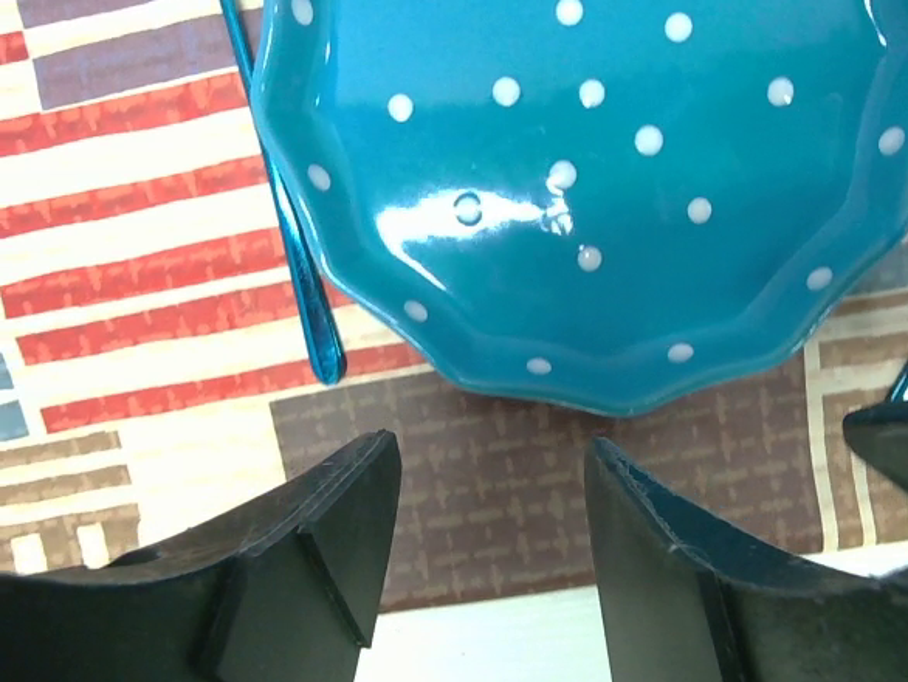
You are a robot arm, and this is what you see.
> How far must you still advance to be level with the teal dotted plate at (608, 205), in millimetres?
79 mm
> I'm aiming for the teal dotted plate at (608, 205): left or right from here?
Right
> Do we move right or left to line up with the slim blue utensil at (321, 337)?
Left
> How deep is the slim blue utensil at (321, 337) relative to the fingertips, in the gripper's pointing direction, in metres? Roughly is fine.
0.06 m
